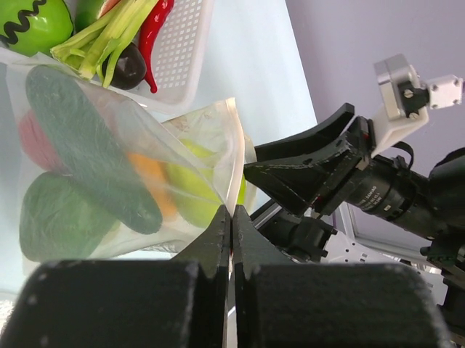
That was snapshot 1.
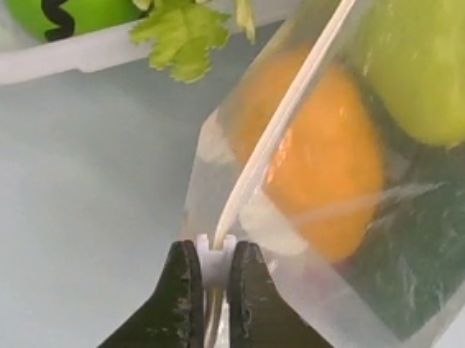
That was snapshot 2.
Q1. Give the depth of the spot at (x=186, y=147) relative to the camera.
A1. 38.1 centimetres

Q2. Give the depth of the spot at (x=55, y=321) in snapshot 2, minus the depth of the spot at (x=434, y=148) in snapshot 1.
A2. -28.0 centimetres

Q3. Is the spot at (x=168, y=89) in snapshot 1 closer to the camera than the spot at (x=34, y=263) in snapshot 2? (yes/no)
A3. No

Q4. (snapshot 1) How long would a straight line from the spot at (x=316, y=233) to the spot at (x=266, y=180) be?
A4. 31.8 centimetres

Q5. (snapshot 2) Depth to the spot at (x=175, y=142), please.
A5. 38.2 centimetres

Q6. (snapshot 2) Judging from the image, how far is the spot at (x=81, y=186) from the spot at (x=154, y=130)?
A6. 5.4 centimetres

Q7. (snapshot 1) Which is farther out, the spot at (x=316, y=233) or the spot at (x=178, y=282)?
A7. The spot at (x=316, y=233)

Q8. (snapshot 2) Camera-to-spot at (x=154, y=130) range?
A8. 38.2 centimetres

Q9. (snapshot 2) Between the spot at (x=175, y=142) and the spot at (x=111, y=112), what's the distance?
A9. 4.3 centimetres

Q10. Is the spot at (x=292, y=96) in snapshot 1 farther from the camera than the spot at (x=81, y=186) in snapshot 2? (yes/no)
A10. Yes

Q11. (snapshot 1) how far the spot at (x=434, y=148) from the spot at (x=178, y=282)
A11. 77.0 centimetres

